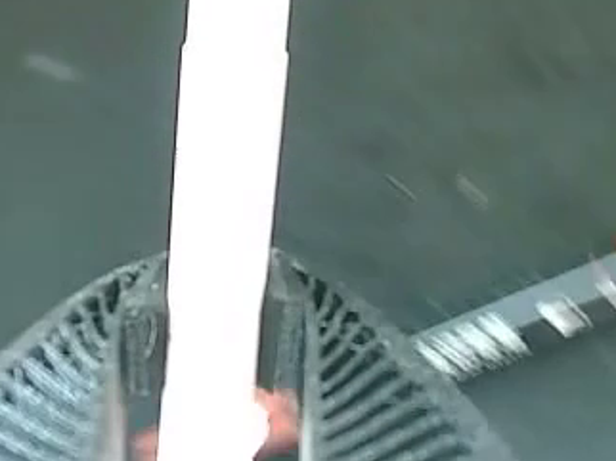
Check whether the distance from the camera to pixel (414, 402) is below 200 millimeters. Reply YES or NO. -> YES.
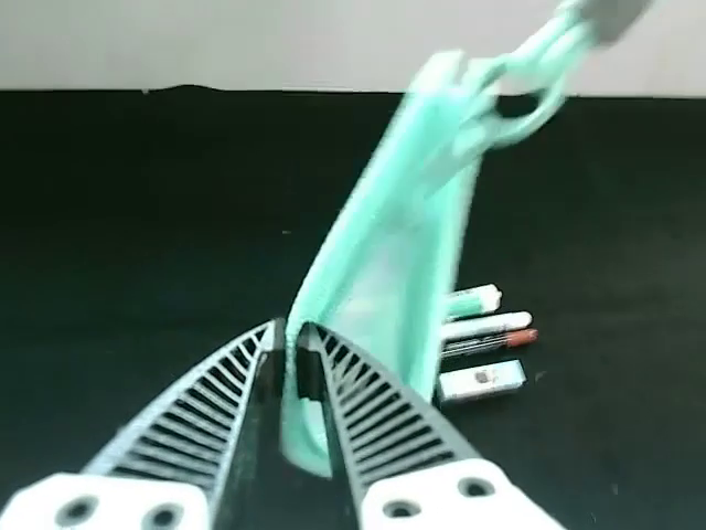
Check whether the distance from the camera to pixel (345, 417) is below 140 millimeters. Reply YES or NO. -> YES.
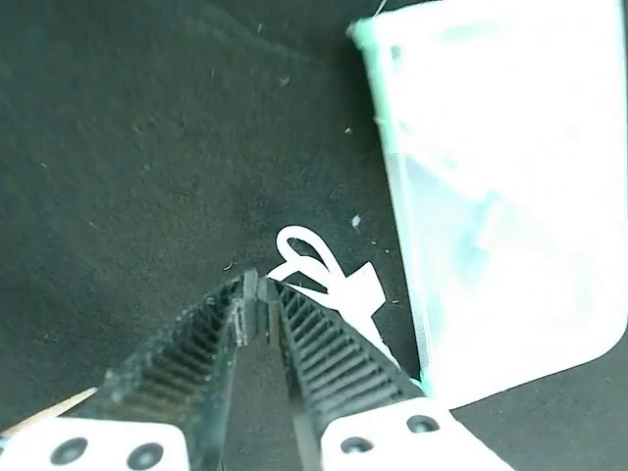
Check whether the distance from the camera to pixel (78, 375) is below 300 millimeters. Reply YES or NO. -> YES.
